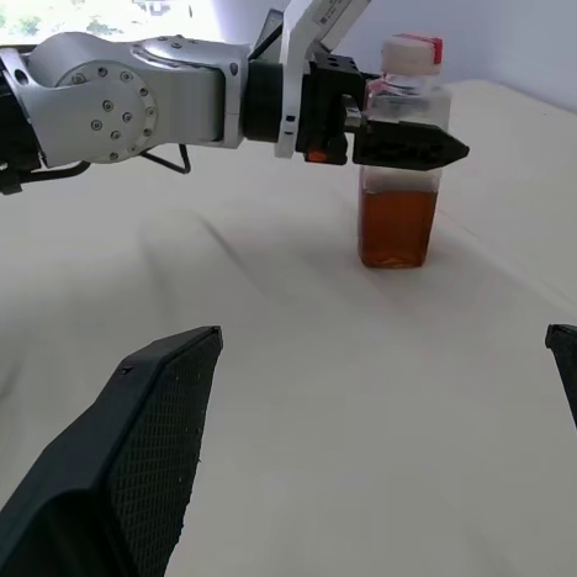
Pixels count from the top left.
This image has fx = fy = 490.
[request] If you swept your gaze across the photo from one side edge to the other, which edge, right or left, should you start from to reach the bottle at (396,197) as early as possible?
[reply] Right.
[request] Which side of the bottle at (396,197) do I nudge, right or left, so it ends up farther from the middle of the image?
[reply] Left.
